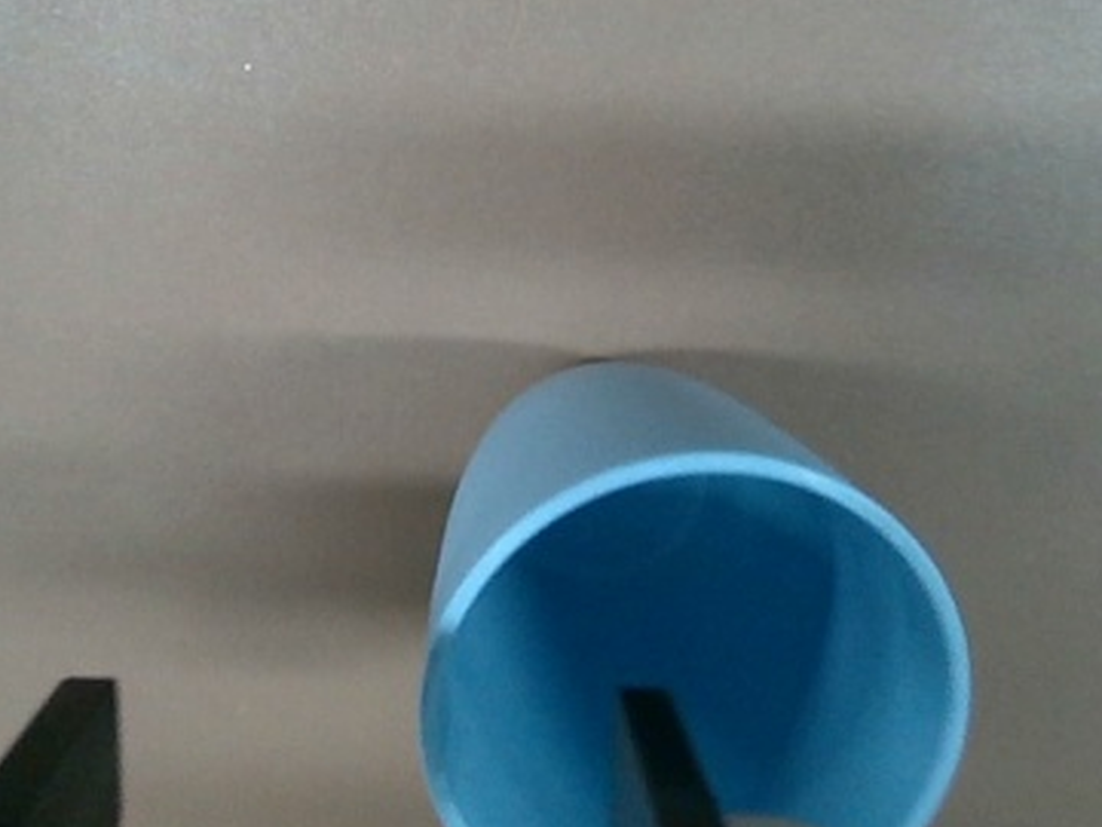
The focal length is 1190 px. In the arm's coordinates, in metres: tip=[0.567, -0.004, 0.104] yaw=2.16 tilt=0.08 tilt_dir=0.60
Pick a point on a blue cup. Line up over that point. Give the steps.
Blue cup: at (644, 534)
Going straight down, the gripper lands at: (391, 533)
Gap right in the picture: about 0.055 m
Gap up in the picture: about 0.001 m
Picture right, in the arm's axes = (cos(yaw), sin(yaw)) = (cos(2.16), sin(2.16)) = (-0.556, 0.831)
Picture up, in the arm's axes = (-sin(yaw), cos(yaw)) = (-0.831, -0.556)
Move = gap right * picture right + gap up * picture up = 0.055 * (-0.556, 0.831) + 0.001 * (-0.831, -0.556) = (-0.031, 0.045) m
Goal = tip + move = (0.567, -0.004) + (-0.031, 0.045) = (0.536, 0.041) m
Length of the move = sqrt((-0.031)^2 + 0.045^2) = 0.055 m
Lined up before the move (within 0.02 m)? 0.055 >= 0.02, so no
